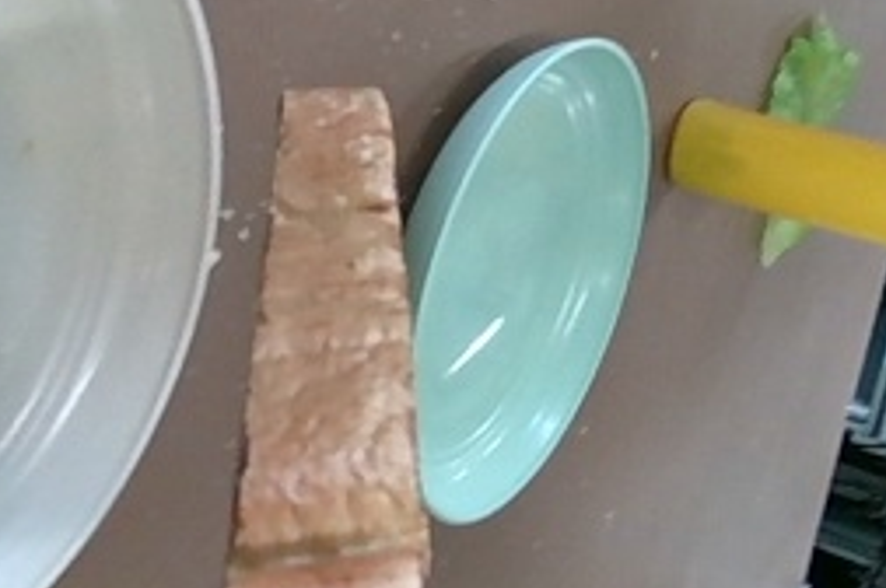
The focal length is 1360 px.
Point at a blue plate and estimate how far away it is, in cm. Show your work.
Pixel: (537, 187)
Edge pixels: (468, 519), (557, 48)
Size in the image = sqrt((557 - 468)^2 + (519 - 48)^2) = 479 px
Physical size: about 18.9 cm
Depth = focal length * physical size / size in the image = 1360 * 18.9 / 479 = 53.7 cm
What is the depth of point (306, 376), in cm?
14.1
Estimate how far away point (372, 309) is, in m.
0.15
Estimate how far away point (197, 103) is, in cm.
33.8
